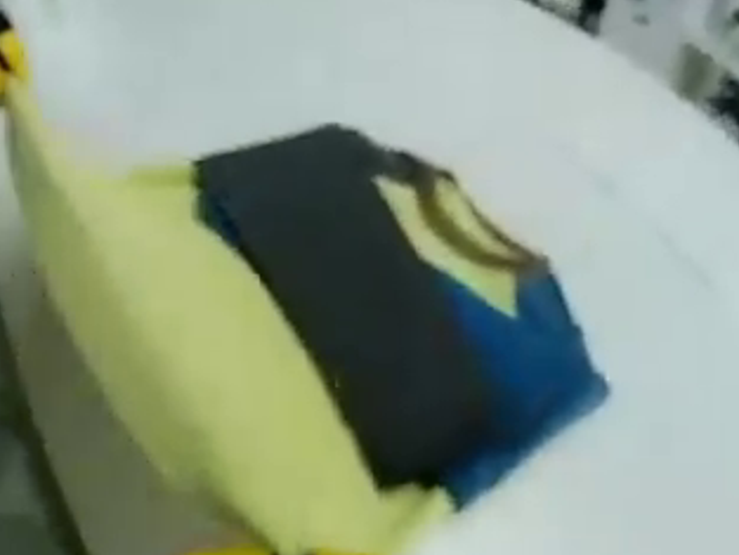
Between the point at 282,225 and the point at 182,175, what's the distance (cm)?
I'd say 10 centimetres.

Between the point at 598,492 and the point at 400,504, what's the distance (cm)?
I'd say 14 centimetres.

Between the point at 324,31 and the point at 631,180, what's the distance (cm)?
I'd say 47 centimetres.

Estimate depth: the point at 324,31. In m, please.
The point at 324,31 sits about 0.67 metres away.

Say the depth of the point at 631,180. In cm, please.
55 centimetres from the camera.

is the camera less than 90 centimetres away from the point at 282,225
Yes

